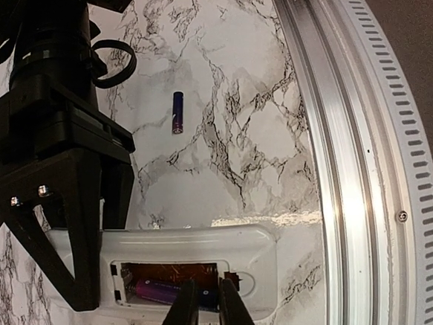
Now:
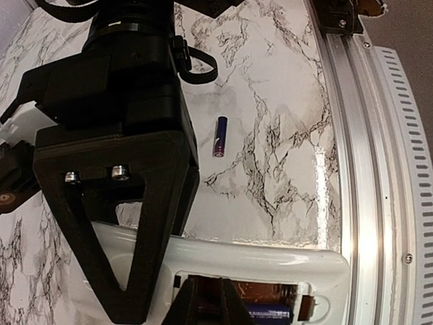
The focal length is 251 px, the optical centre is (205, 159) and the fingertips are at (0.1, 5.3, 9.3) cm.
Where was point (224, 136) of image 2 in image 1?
[181, 112]
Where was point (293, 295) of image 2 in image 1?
[217, 272]
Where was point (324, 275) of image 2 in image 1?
[244, 251]
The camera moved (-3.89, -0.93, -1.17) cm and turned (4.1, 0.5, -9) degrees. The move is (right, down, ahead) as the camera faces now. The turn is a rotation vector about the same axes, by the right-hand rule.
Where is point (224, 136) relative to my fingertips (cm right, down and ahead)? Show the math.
Match in image 1: (181, 112)
Lens distortion: small
Corrected for the turn = (181, 112) rotated by (-4.1, -0.5, 9) degrees = (185, 127)
Parallax in x = 185 − 224 = -39 px
Pixels from centre = 185 − 205 = -20 px
Depth = (focal length × move right − pixels from centre × move ahead) / parallax = (251 × (-3.89) − (-20) × (-1.17)) / (-39) = (-976.39 − 23.4) / (-39) = -999.79 / (-39) = 25.6 cm
Right of the camera = (x − centre x) × depth / focal length = (224 − 205) × 25.6 / 251 = 1.9 cm
Down from the camera = (y − centre y) × depth / focal length = (136 − 159) × 25.6 / 251 = -2.3 cm
From the fingertips = (right, down, depth) − fingertips = (1.9, -2.3, 25.6) − (0.1, 5.3, 9.3) = (1.8, -7.6, 16.3) cm
Between the fingers? no
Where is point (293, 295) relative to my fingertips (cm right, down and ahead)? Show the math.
Match in image 1: (217, 272)
Lens distortion: too large to triangulate
Depth by eye ≈ 8.8 cm
Right of the camera ≈ 3.6 cm
Down from the camera ≈ 5.6 cm
From the fingertips = (right, down, depth) − fingertips = (3.6, 5.6, 8.8) − (0.1, 5.3, 9.3) = (3.5, 0.3, -0.5) cm
Between the fingers? maybe
